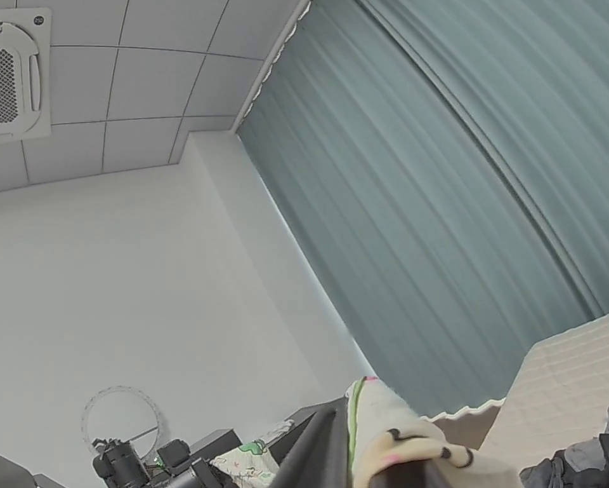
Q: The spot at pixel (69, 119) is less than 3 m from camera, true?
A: Yes.
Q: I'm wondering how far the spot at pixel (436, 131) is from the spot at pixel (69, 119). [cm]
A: 237.3 cm.
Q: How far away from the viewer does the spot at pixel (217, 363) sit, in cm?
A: 228.5 cm.
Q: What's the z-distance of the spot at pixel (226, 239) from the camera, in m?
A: 2.596 m.
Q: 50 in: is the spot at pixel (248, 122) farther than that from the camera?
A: Yes.
